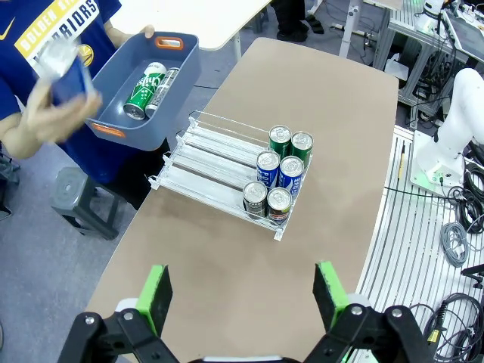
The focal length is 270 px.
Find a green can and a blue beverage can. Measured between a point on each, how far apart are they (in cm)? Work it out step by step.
Green can: at (280, 134), depth ≈ 61.3 cm
Blue beverage can: at (268, 159), depth ≈ 58.5 cm
Difference in the image plane ≈ 6.8 cm
Depth difference = 61.3 − 58.5 = 2.8 cm
Distance = √(difference in the image plane² + depth difference²) = √(6.8² + 2.8²) = 7.4 cm
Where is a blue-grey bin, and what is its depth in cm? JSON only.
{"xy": [175, 49], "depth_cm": 57.7}
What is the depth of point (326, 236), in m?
0.642
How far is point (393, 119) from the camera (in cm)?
79.0
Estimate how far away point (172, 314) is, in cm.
58.2
